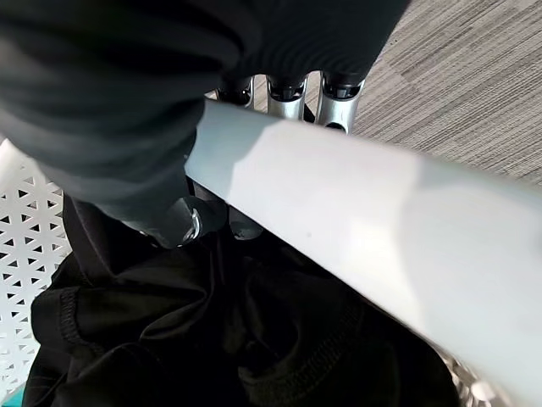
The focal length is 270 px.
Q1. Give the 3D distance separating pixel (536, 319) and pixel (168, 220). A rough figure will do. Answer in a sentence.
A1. It comes to 3 inches.

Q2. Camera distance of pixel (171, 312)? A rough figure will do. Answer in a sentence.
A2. That's 5 inches.

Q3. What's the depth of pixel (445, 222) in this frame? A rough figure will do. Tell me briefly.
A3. Estimated at 2 inches.

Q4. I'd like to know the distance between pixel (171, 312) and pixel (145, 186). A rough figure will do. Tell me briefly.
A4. Around 3 inches, point to point.

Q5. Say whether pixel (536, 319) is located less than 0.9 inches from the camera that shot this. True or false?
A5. false

